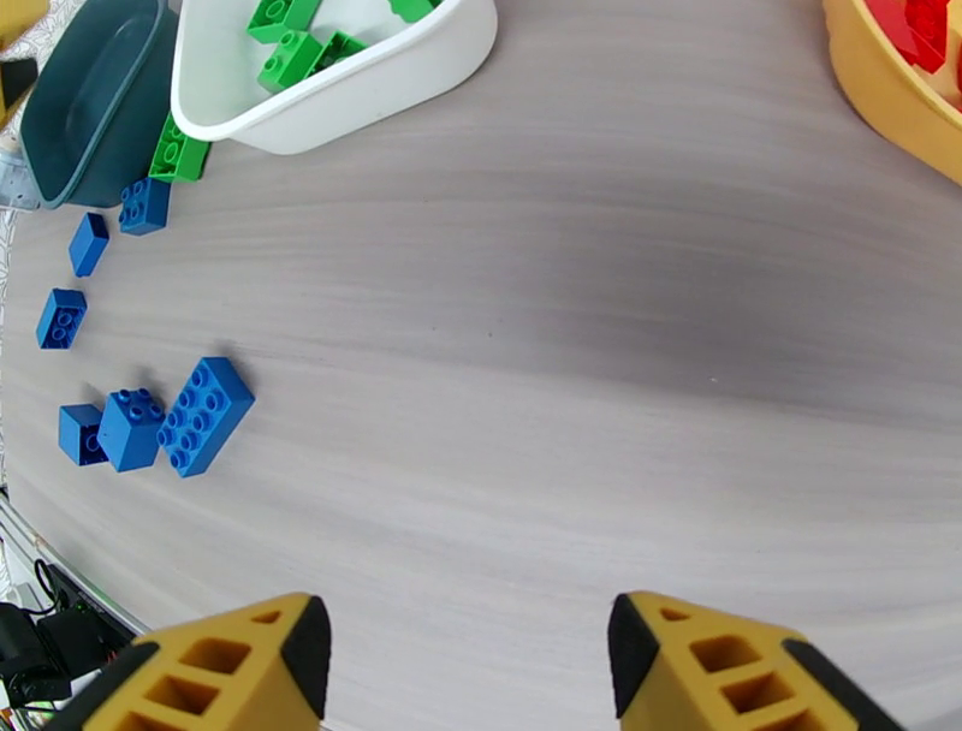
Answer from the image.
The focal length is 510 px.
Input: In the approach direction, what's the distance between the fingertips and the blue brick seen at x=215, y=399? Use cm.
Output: I'd say 13.4 cm.
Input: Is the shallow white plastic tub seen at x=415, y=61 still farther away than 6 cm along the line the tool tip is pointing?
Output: Yes.
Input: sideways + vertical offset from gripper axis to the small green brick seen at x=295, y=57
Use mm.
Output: The sideways and vertical offset from the gripper's axis to the small green brick seen at x=295, y=57 is 93 mm to the left and 130 mm up.
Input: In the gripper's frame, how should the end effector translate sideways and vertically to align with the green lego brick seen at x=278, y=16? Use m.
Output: To center the green lego brick seen at x=278, y=16 on the tool axis, the gripper moves 0.116 m to the left and 0.165 m up.
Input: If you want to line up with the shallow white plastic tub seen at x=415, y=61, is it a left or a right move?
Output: Left for the shallow white plastic tub seen at x=415, y=61.
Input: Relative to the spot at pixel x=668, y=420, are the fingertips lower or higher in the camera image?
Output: In the camera image, the fingertips appear lower than the spot at pixel x=668, y=420.
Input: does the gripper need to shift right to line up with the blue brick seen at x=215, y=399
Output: No.
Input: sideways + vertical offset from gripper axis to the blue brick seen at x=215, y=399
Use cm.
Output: The sideways and vertical offset from the gripper's axis to the blue brick seen at x=215, y=399 is 13.1 cm to the left and 3.0 cm down.
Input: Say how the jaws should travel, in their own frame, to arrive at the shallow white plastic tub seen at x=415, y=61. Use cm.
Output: In the gripper's own frame, the offset from the fingertips to the shallow white plastic tub seen at x=415, y=61 is 2.7 cm to the left, 11.4 cm up and 14.8 cm forward.
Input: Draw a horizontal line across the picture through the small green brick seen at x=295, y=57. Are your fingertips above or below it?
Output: The fingertips appear below the small green brick seen at x=295, y=57 in the picture.
